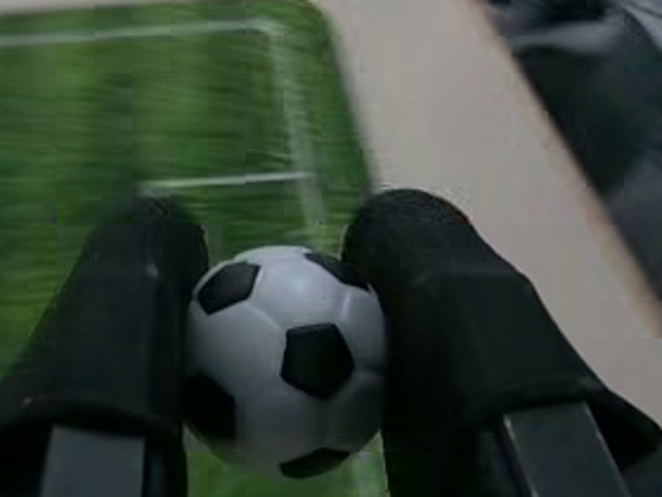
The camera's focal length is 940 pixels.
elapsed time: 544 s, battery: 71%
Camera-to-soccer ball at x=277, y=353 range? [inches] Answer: 3 inches.
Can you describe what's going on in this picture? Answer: Two dark gripper fingers are on either side of a small black-and-white soccer ball. Below is a green mat marked with white lines like a sports field, lying on a pale surface. The background is blurry, and something dark is visible at the upper right.
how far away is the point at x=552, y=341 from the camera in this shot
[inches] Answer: 3 inches.
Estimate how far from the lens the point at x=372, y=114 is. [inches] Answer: 8 inches.
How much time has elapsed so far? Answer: 544 s
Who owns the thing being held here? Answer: I can't tell who owns it from the photo.
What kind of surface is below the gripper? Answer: A green mat with white lines, on a pale surface
